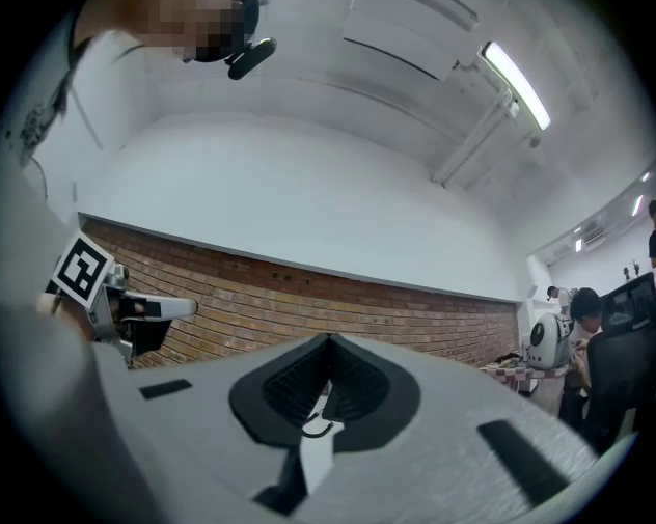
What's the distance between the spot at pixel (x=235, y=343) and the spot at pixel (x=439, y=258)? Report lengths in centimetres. Roughly 146.6 centimetres.
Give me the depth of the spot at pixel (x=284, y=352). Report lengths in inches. Roughly 3.2 inches.
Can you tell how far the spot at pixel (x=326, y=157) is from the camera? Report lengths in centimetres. Roughly 120.5 centimetres.
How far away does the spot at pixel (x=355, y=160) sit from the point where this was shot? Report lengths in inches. Roughly 50.6 inches.
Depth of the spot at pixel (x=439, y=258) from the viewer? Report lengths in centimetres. Roughly 106.3 centimetres.
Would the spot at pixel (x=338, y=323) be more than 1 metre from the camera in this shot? No.
